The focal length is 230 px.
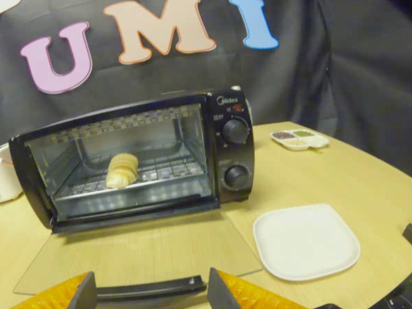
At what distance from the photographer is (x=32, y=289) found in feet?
0.59

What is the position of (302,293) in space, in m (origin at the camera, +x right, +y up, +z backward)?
(0.122, -0.166, -0.191)

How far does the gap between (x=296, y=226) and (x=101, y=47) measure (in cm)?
83.5

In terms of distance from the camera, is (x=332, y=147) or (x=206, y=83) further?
(x=206, y=83)

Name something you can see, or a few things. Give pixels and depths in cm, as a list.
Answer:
- toaster oven door handle (150, 288): 17.2 cm

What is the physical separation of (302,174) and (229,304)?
0.45m

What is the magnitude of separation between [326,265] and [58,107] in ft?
3.07

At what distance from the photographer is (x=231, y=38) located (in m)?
0.76

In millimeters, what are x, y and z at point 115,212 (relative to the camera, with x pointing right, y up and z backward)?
(-139, -101, -321)

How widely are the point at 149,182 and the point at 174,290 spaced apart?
228 millimetres

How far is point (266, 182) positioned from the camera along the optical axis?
46.3cm

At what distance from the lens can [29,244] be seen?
10.98 inches

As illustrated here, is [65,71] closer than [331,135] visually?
Yes

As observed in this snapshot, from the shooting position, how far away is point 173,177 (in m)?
0.39

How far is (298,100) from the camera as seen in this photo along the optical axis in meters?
0.91

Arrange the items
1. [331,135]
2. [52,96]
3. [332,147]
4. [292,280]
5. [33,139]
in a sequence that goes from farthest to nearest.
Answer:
[331,135]
[52,96]
[332,147]
[33,139]
[292,280]

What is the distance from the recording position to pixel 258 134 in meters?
0.81

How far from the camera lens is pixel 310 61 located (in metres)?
0.86
